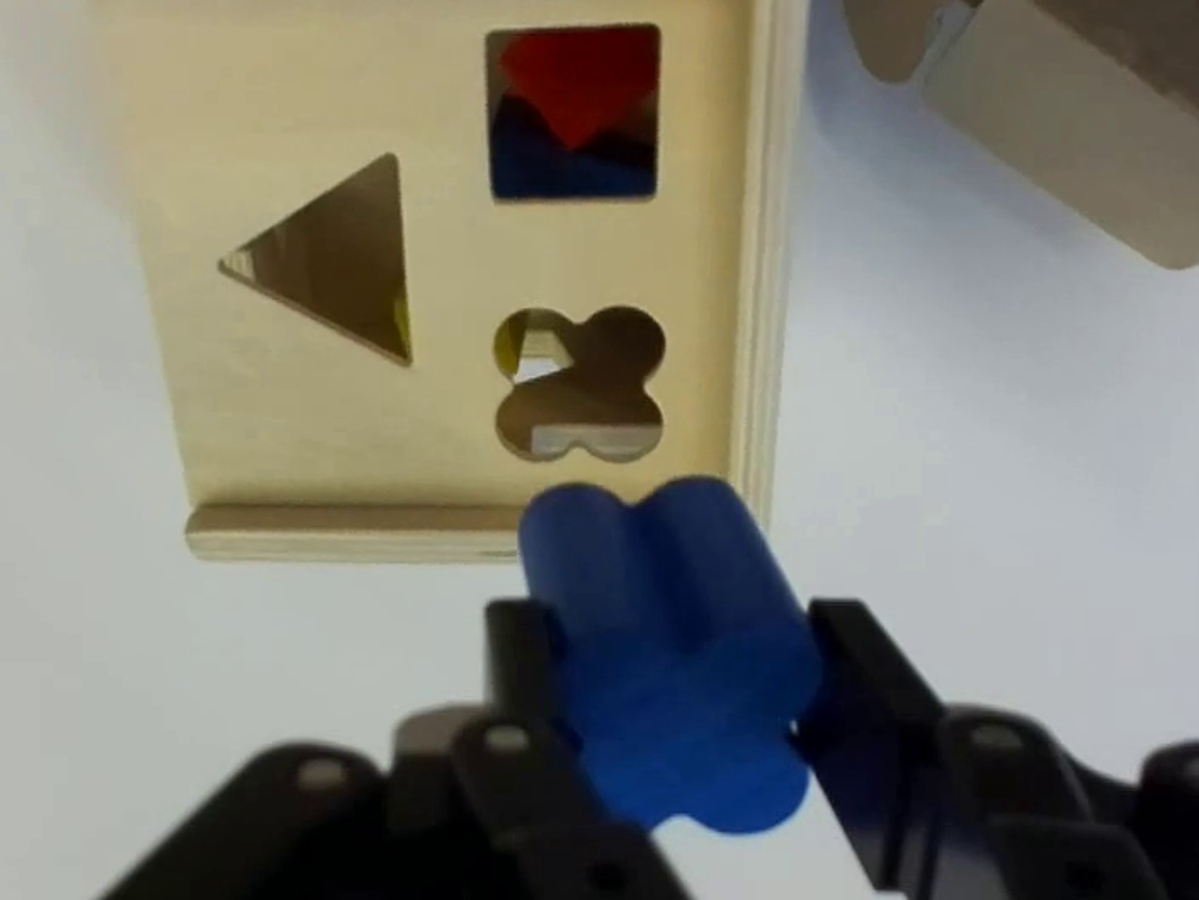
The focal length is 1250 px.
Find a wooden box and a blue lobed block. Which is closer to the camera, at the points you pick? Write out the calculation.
Wooden box: pixel (453, 242), depth ≈ 26.0 cm
Blue lobed block: pixel (691, 660), depth ≈ 15.0 cm
Comparison: 15.0 < 26.0
Answer: blue lobed block
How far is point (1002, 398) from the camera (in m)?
0.41
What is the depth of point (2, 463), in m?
0.46
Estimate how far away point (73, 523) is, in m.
0.47
